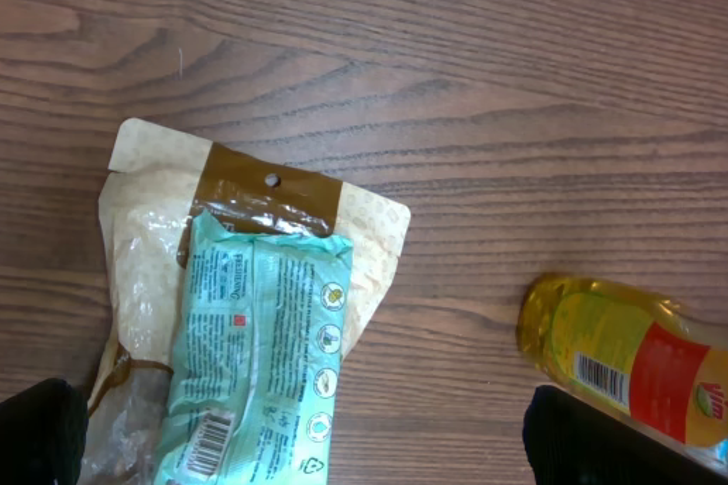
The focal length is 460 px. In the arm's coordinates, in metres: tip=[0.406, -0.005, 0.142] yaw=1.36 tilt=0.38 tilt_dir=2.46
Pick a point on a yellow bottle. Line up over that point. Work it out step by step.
Yellow bottle: pixel (638, 358)
Where the gripper would land: (253, 292)
Gap right in the picture ~ 0.176 m
Gap up in the picture ~ -0.031 m
Picture right, in the arm's axes = (cos(yaw), sin(yaw)) = (cos(1.36), sin(1.36)) = (0.209, 0.978)
Picture up, in the arm's axes = (-sin(yaw), cos(yaw)) = (-0.978, 0.209)
Move = gap right * picture right + gap up * picture up = 0.176 * (0.209, 0.978) + (-0.031) * (-0.978, 0.209) = (0.067, 0.166) m
Target = tip + move = (0.406, -0.005) + (0.067, 0.166) = (0.473, 0.161) m
Length of the move = sqrt(0.067**2 + 0.166**2) = 0.179 m
Lined up to begin with (within 0.02 m)? 0.179 >= 0.02, so no
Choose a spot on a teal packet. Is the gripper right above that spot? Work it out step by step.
Teal packet: pixel (243, 447)
Where the gripper would land: (253, 292)
Gap right in the picture ~ -0.004 m
Gap up in the picture ~ -0.065 m
Picture right, in the arm's axes = (cos(yaw), sin(yaw)) = (cos(1.36), sin(1.36)) = (0.209, 0.978)
Picture up, in the arm's axes = (-sin(yaw), cos(yaw)) = (-0.978, 0.209)
Move = gap right * picture right + gap up * picture up = -0.004 * (0.209, 0.978) + (-0.065) * (-0.978, 0.209) = (0.063, -0.017) m
Target = tip + move = (0.406, -0.005) + (0.063, -0.017) = (0.469, -0.022) m
Length of the move = sqrt(0.063**2 + (-0.017)**2) = 0.065 m
Lined up (within 0.02 m)? 0.065 >= 0.02, so no
